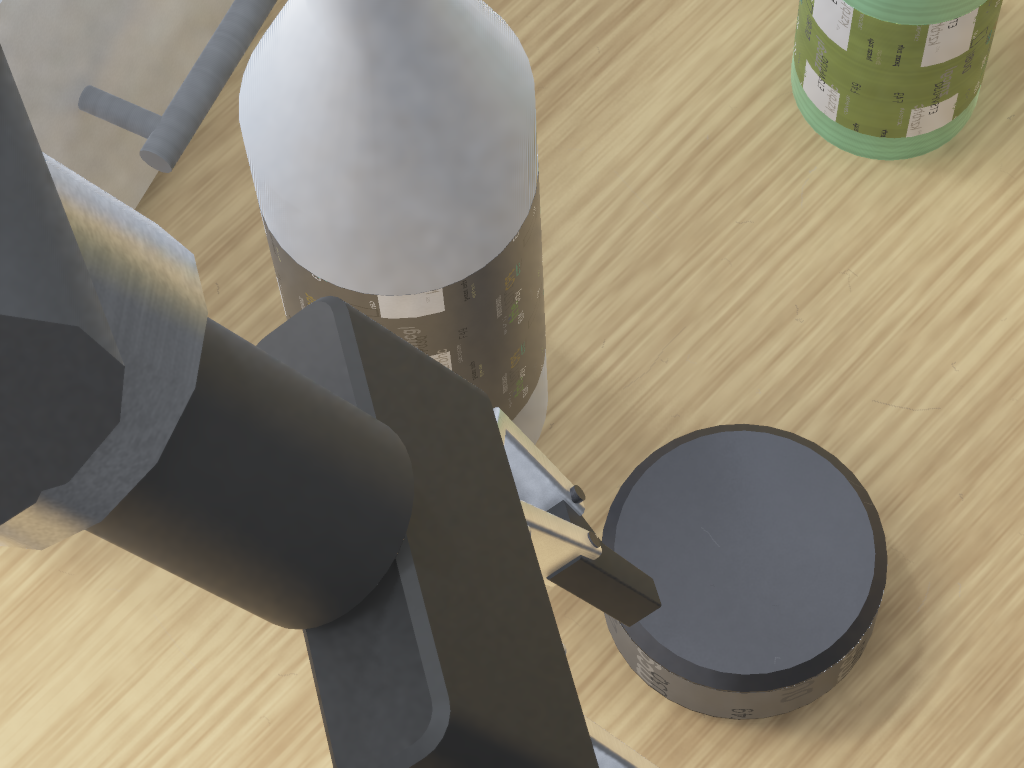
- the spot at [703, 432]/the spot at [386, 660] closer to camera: the spot at [386, 660]
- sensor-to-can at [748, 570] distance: 79 centimeters
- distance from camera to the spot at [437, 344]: 73 centimeters
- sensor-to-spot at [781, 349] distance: 86 centimeters
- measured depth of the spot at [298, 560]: 54 centimeters
